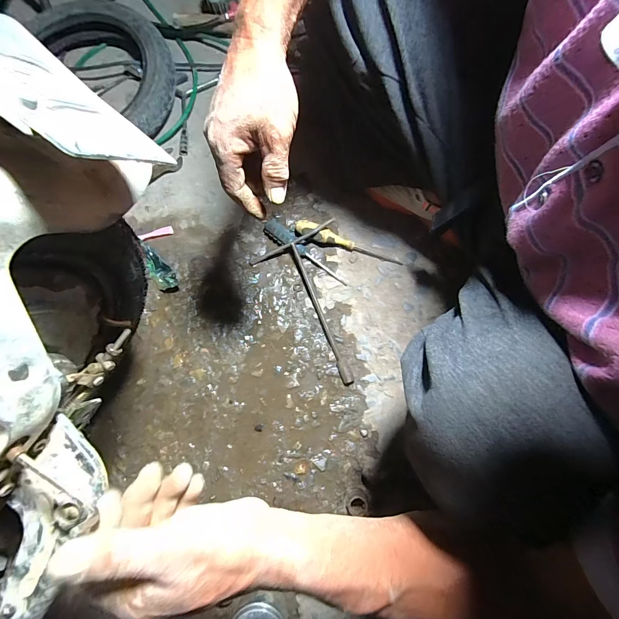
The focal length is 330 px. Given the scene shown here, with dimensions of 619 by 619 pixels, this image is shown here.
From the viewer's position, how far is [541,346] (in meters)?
0.24

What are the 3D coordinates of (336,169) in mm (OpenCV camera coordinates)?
(52, -270, 640)

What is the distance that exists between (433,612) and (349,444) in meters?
0.34

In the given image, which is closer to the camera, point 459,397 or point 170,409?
point 459,397

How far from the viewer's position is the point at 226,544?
20.7cm

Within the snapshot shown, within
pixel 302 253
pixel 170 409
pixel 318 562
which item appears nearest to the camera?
pixel 318 562

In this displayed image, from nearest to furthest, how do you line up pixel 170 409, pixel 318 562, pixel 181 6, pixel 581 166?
pixel 581 166 → pixel 318 562 → pixel 170 409 → pixel 181 6

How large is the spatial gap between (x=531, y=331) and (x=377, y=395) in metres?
0.39

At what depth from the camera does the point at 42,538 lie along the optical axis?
26.0cm

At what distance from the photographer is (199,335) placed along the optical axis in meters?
0.61

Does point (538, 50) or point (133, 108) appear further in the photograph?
point (133, 108)

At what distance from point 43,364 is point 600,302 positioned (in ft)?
1.25

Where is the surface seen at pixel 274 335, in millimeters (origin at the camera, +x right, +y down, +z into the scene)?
(-66, 48, 621)

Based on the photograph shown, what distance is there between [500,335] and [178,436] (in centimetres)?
53.1

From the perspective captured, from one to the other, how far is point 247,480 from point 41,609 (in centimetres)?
33.1

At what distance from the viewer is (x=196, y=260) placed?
64.1cm

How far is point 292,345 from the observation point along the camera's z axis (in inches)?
24.31

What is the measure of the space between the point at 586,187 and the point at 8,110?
32.3 cm

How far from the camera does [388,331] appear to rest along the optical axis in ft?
2.08

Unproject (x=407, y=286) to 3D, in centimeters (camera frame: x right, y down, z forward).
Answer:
(19.1, -4.6, 65.2)

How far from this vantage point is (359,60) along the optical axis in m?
0.35

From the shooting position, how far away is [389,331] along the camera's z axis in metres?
0.63
